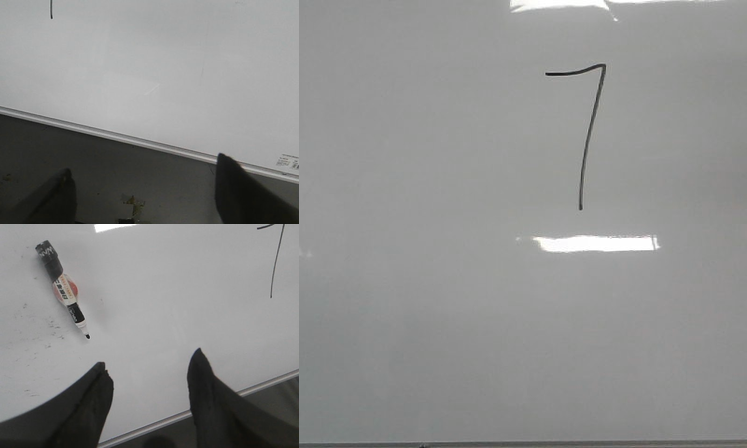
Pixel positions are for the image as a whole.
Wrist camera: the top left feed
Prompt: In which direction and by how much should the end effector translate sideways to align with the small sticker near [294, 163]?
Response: right by 239 mm

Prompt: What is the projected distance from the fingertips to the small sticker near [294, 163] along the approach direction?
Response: 277 mm

